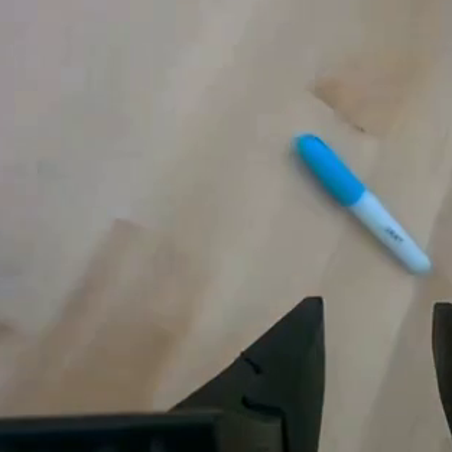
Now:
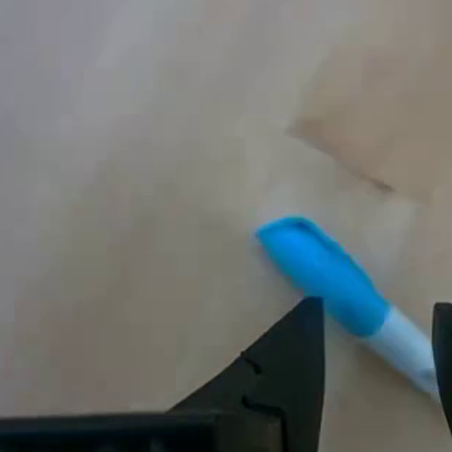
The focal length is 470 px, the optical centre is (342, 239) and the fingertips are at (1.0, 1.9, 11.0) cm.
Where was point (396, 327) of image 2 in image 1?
[369, 202]
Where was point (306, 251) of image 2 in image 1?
[321, 153]
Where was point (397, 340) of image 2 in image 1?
[369, 209]
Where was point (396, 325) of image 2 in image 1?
[369, 201]
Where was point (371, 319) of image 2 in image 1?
[355, 194]
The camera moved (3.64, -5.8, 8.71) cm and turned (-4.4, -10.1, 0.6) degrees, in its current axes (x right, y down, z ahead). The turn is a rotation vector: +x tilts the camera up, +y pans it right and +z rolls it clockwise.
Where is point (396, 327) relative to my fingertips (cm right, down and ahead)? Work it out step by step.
Match in image 1: (369, 202)
Lens distortion: small
Without the rotation = (369, 202) rotated by (4.4, 10.1, -0.6) degrees = (454, 163)
Parallax in y = 163 − 327 = -164 px
Pixels from centre = 163 − 239 = -76 px
Depth = (focal length × move down − pixels from centre × move ahead) ÷ parallax = (470 × (-5.8) − (-76) × 8.71) ÷ (-164) = (-2726 − (-661.96)) ÷ (-164) = -2064.04 ÷ (-164) = 12.6 cm
Right of the camera = (x − centre x) × depth ÷ focal length = (396 − 342) × 12.6 ÷ 470 = 1.4 cm
Down from the camera = (y − centre y) × depth ÷ focal length = (327 − 239) × 12.6 ÷ 470 = 2.4 cm
Offset = (right, down, depth) − fingertips = (1.4, 2.4, 12.6) − (1.0, 1.9, 11.0) = (0.4, 0.5, 1.6) cm
Is that point where the fingertips would close? maybe
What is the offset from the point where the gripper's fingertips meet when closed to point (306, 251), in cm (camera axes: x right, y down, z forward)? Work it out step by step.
Match in image 1: (321, 153)
Lens distortion: small
Without the rotation = (321, 153) rotated by (4.4, 10.1, -0.6) degrees = (404, 114)
Parallax in y = 114 − 251 = -137 px
Pixels from centre = 114 − 239 = -125 px
Depth = (focal length × move down − pixels from centre × move ahead) ÷ parallax = (470 × (-5.8) − (-125) × 8.71) ÷ (-137) = (-2726 − (-1088.75)) ÷ (-137) = -1637.25 ÷ (-137) = 12.0 cm
Right of the camera = (x − centre x) × depth ÷ focal length = (306 − 342) × 12.0 ÷ 470 = -0.9 cm
Down from the camera = (y − centre y) × depth ÷ focal length = (251 − 239) × 12.0 ÷ 470 = 0.3 cm
Offset = (right, down, depth) − fingertips = (-0.9, 0.3, 12.0) − (1.0, 1.9, 11.0) = (-1.9, -1.6, 1.0) cm
Is that point where the fingertips would close? no
